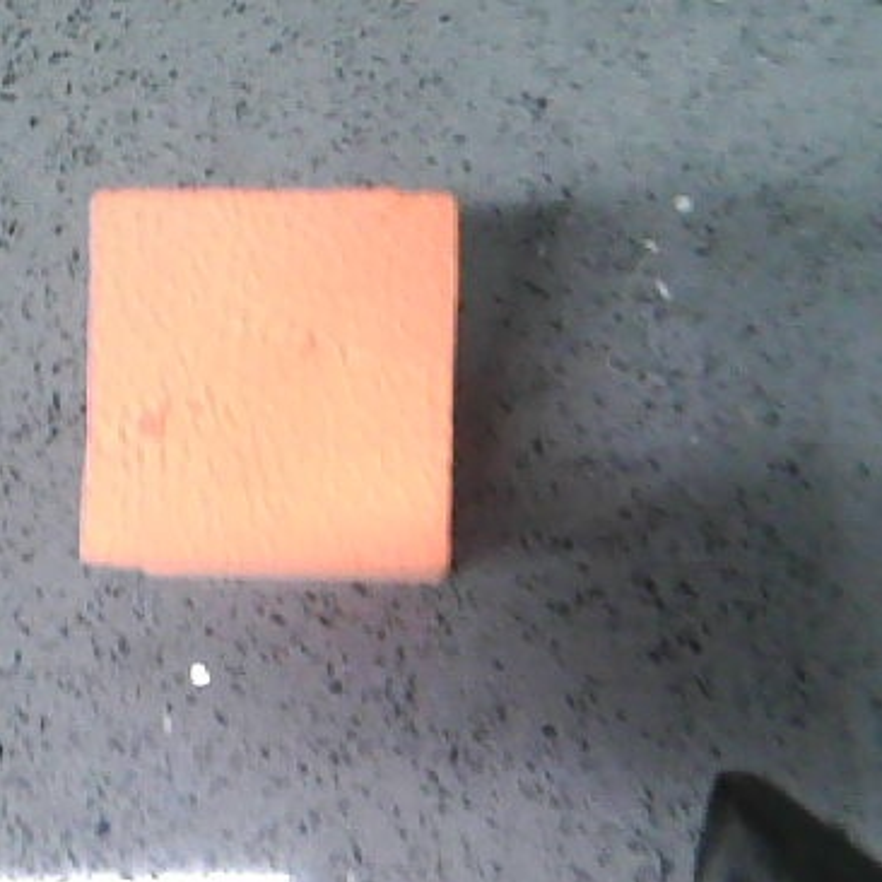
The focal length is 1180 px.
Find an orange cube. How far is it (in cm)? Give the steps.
Position in the image: (271, 331)
Edge pixels: (264, 575), (274, 192)
Span in pixels = sqrt((274 - 264)**2 + (575 - 192)**2) = 383 px
True span ~ 6.2 cm
Distance from the camera = focal length * true span / span in pixels = 1180 * 6.2 / 383 = 19.1 cm
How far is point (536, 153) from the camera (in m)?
0.254
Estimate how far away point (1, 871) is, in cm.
24.6
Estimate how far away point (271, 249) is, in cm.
19.2
